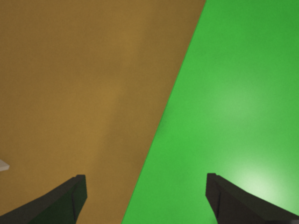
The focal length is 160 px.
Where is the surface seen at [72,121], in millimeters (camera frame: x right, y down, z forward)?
(-539, 70, 1153)

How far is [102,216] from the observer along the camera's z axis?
1029mm

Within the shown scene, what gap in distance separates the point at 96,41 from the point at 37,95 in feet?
2.039

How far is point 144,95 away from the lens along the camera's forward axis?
103.0 cm

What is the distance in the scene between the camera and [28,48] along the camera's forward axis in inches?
52.41

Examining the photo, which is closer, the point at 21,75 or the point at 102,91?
the point at 102,91

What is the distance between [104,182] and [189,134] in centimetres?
97.9

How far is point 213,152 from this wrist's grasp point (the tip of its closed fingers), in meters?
0.144

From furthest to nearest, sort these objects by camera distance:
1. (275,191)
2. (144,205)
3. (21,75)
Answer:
(21,75)
(144,205)
(275,191)

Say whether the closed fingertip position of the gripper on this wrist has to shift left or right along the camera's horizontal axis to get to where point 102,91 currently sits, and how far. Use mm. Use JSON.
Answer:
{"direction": "left", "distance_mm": 316}

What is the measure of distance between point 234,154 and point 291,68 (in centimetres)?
13.0

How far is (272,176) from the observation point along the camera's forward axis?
0.663 ft

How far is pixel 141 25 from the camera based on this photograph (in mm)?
1081

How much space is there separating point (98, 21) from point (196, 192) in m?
1.291

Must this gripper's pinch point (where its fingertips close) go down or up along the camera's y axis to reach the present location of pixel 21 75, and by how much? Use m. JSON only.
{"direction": "up", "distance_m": 0.340}

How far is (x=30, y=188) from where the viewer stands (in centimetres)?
119.5

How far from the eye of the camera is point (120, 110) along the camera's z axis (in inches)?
41.92

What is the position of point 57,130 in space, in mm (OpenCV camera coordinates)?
(-659, 132, 1180)

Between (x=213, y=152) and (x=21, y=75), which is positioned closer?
(x=213, y=152)

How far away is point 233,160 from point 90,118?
1.038m

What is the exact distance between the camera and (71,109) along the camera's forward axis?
1163mm

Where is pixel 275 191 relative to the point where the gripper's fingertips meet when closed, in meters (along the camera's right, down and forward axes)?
(0.155, 0.048, 0.091)

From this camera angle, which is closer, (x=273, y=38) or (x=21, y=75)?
(x=273, y=38)

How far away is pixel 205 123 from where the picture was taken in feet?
0.750

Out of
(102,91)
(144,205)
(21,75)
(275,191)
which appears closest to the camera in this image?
(275,191)

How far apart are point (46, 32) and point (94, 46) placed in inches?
18.57

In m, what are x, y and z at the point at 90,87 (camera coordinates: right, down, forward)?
(-0.410, -0.170, 1.141)
